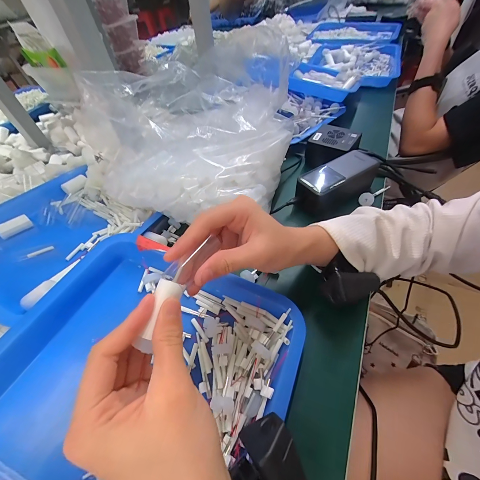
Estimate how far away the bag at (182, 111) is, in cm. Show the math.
Edges: (76, 123), (292, 123)
Real size ≈ 33.7 cm
Apparent size = 292 - 76 = 216 px
Focal length ≈ 230 px
Distance = focal length × real size / apparent size = 230 × 33.7 / 216 = 35.9 cm
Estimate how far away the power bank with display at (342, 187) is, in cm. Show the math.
Edges: (296, 204), (380, 162)
Real size ≈ 15.2 cm
Apparent size = √((380 - 296)² + (204 - 162)²) = 94 px
Distance = focal length × real size / apparent size = 230 × 15.2 / 94 = 37.2 cm
